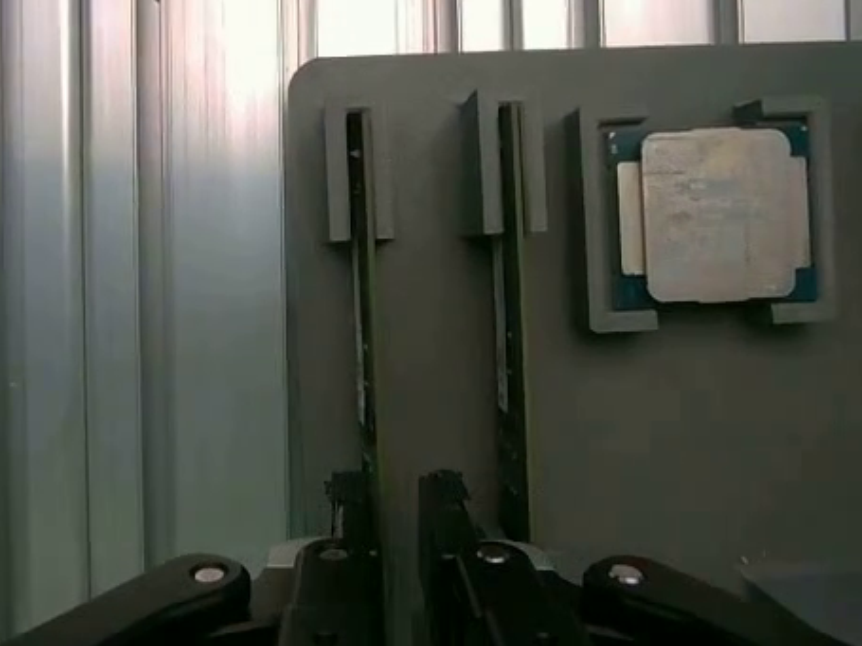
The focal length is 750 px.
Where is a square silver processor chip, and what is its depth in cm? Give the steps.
Location: (717, 216)
Edges: (722, 127), (722, 302)
Apparent size = 302 - 127 = 175 px
Actual size ≈ 4.4 cm
Depth = focal length * actual size / apparent size = 750 * 4.4 / 175 = 18.9 cm
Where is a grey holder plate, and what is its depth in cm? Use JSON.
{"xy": [688, 430], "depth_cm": 19.8}
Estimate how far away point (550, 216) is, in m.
0.195
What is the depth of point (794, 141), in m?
0.189
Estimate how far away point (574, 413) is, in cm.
19.7
